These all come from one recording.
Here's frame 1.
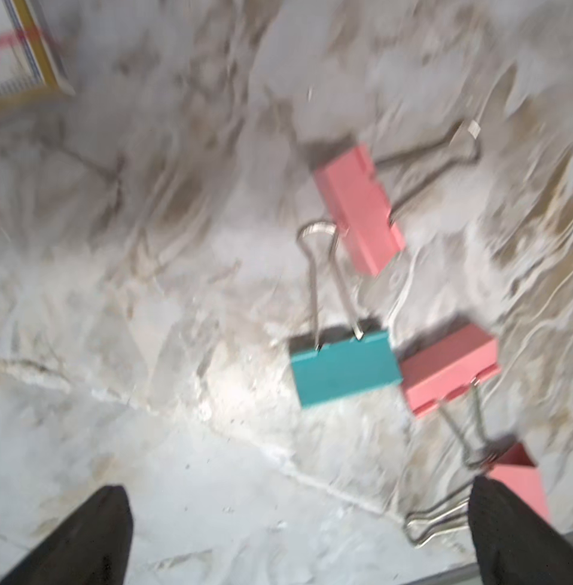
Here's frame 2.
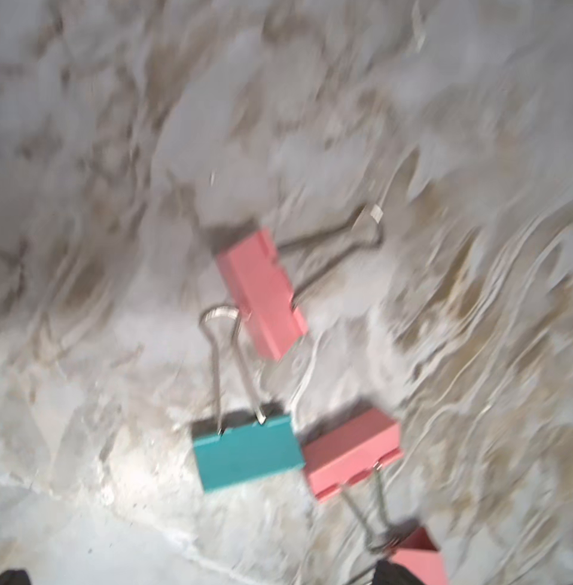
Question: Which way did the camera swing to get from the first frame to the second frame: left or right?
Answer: right

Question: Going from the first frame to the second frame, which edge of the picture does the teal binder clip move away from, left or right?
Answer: right

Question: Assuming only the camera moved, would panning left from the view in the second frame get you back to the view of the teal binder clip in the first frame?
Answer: yes

